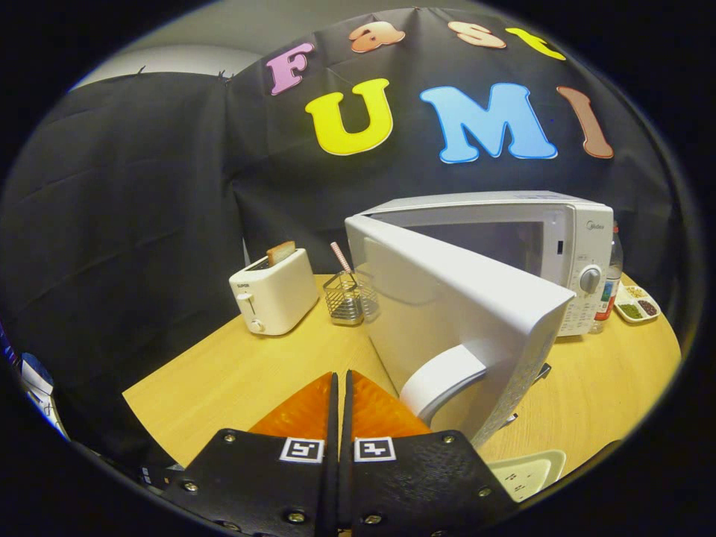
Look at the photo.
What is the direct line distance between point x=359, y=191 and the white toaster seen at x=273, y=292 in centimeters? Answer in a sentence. I'd say 45.5cm.
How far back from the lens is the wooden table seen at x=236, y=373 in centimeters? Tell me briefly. Roughly 37.7cm from the viewpoint.
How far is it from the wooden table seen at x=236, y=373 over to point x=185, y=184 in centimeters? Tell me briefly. Approximately 75.8cm.
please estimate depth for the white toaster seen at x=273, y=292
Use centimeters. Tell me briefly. Roughly 45.5cm.
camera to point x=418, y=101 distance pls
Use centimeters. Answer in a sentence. I'd say 53.4cm.
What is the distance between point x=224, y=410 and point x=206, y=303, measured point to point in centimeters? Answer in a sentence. They're about 61.6cm apart.
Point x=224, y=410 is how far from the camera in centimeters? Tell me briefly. Somewhere near 28.3cm.
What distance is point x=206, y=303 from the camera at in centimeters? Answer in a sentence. Point x=206, y=303 sits about 77.7cm away.
